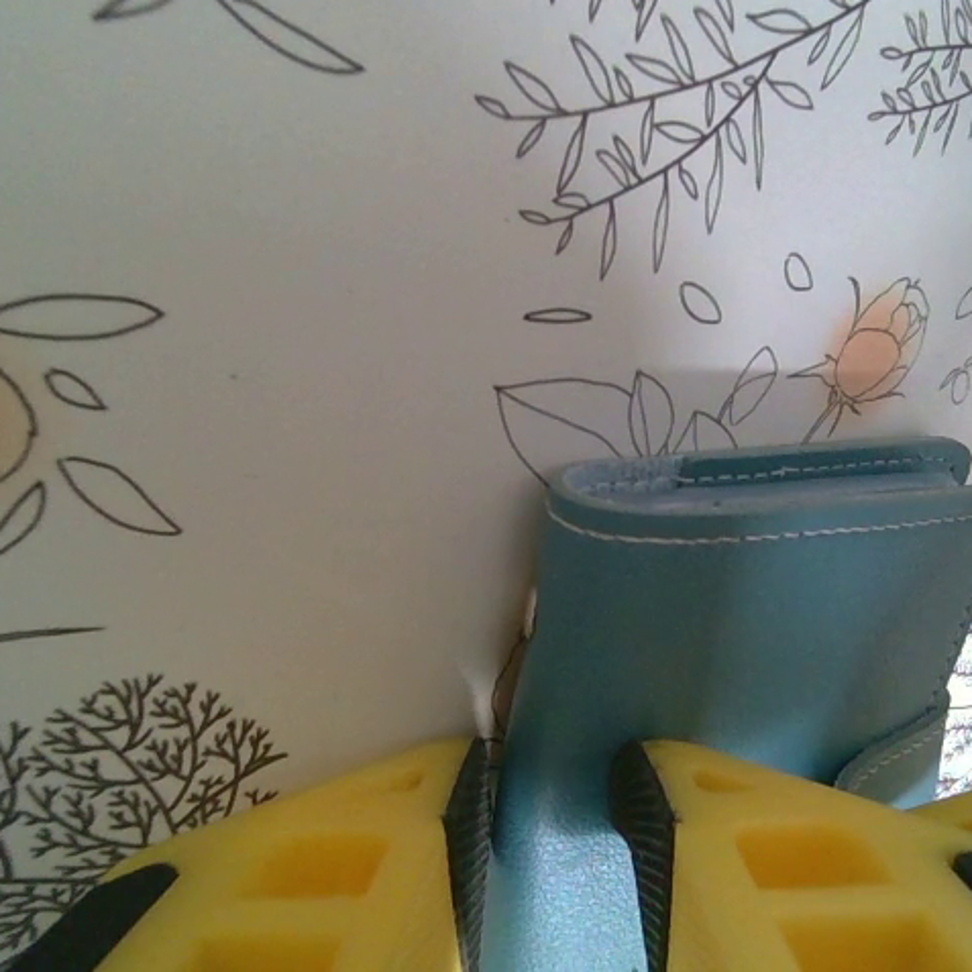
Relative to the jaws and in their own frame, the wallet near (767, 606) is 2.3 cm right, 2.1 cm up and 0.5 cm forward.
